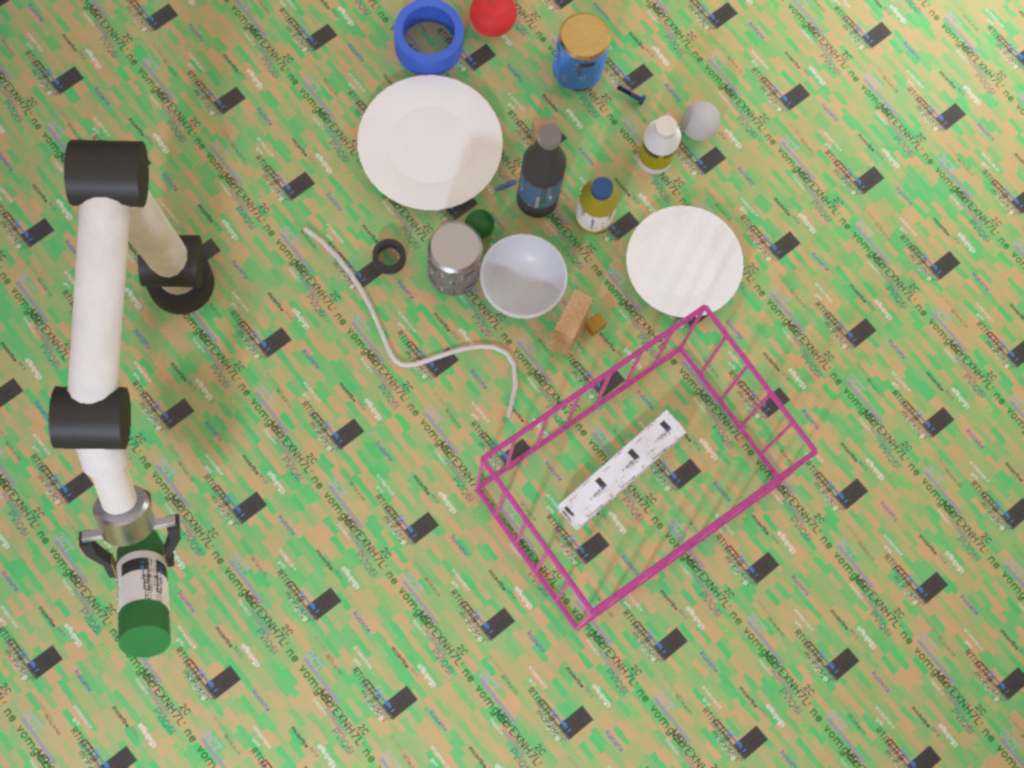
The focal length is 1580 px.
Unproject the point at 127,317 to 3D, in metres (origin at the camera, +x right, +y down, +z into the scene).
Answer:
(-0.534, -0.092, 2.197)

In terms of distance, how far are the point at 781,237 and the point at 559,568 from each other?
2.127 ft

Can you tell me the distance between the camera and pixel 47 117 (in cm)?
226.4

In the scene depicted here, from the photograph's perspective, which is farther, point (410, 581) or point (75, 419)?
point (410, 581)

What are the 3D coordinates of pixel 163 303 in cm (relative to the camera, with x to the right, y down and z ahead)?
(-47.8, -11.1, 217.1)

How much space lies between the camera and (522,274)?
88.27 inches

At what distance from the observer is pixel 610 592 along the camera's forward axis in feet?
7.024

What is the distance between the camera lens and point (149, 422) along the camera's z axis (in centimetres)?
216.3

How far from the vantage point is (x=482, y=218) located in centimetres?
221.9

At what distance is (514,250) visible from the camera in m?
2.235

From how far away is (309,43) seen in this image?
2.316 metres

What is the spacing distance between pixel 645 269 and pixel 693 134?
21.1 centimetres

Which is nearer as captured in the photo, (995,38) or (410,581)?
(410,581)

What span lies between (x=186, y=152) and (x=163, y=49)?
0.165m

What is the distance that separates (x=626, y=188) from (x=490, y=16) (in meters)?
0.316

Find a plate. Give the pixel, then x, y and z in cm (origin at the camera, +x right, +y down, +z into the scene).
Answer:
(430,142), at (-11.8, -34.9, 228.4)

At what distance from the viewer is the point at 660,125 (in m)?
2.191

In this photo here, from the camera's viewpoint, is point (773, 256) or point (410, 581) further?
point (773, 256)
